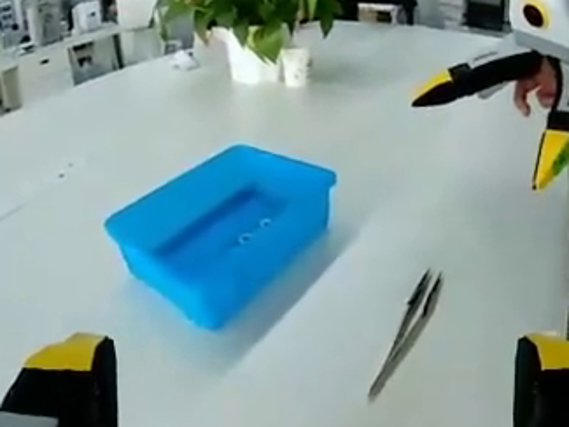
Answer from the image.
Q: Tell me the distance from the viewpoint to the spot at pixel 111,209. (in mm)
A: Roughly 383 mm
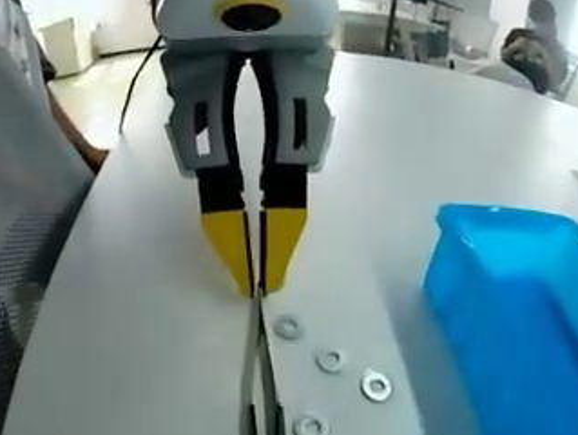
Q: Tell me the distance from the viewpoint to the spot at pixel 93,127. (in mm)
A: Roughly 2221 mm
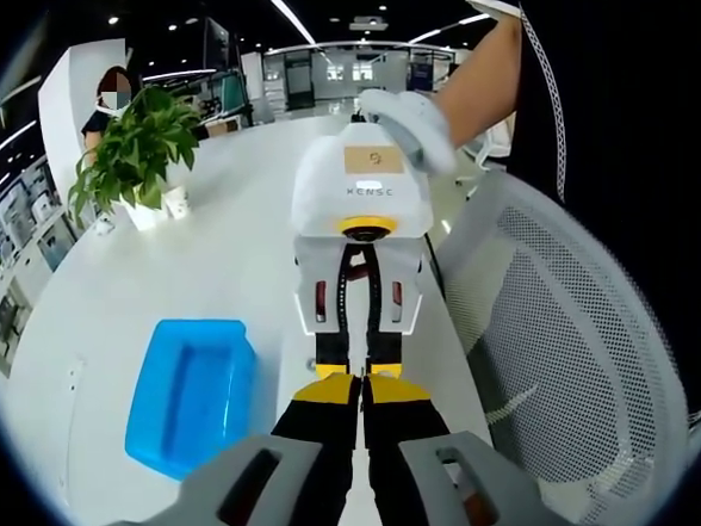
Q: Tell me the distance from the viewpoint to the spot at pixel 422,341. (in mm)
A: Roughly 258 mm
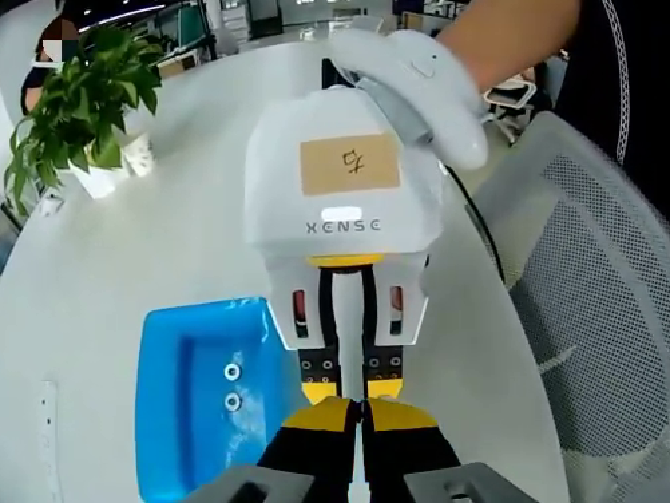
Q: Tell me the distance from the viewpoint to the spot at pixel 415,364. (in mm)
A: Roughly 216 mm
